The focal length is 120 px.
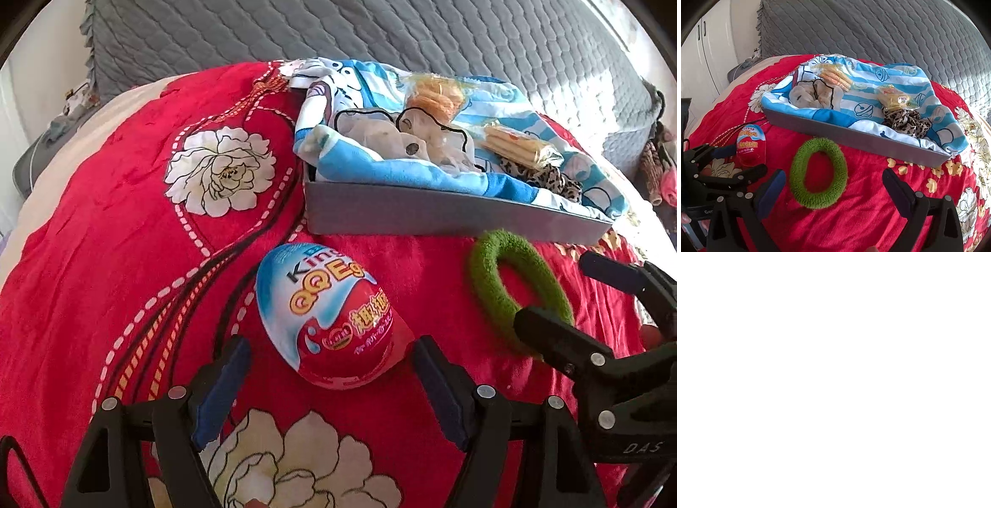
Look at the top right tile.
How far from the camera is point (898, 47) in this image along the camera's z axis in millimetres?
345

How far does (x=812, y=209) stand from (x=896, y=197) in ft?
0.275

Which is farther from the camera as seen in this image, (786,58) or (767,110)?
(786,58)

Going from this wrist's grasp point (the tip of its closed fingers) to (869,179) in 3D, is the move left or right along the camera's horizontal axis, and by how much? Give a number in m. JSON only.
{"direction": "right", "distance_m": 0.039}

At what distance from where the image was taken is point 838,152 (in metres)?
0.136

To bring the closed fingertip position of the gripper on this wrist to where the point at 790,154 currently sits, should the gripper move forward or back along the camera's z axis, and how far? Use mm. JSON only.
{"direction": "forward", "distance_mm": 26}

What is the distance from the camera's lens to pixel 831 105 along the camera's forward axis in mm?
165

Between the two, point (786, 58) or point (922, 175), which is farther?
point (786, 58)

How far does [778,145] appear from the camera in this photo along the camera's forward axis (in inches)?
6.48

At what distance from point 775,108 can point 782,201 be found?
12.3 centimetres

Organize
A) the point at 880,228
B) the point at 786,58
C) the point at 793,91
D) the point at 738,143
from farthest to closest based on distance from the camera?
the point at 786,58 > the point at 793,91 > the point at 738,143 > the point at 880,228

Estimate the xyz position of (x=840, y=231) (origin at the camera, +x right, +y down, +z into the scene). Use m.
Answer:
(0.005, 0.097, 0.092)

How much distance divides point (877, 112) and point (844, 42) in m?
0.426

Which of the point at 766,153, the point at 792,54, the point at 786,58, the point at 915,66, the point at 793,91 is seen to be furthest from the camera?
the point at 792,54

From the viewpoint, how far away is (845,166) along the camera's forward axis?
5.01 inches

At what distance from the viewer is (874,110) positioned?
0.657 feet

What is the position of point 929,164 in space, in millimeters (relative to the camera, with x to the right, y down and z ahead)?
(135, 42, 128)

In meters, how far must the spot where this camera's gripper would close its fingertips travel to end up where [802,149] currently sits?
0.048

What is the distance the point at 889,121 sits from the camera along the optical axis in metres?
0.163

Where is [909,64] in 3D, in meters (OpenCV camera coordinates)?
(0.188, -0.181, 0.219)

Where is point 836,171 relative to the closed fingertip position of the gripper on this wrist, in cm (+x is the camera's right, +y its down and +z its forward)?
(0.0, 0.3, -0.4)

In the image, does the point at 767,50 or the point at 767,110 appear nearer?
the point at 767,110

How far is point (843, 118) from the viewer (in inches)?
5.41

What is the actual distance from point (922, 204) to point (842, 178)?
8.3 cm

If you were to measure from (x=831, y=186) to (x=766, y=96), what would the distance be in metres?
0.153

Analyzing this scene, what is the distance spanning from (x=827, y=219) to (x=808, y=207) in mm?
24

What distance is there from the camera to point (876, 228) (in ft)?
0.302
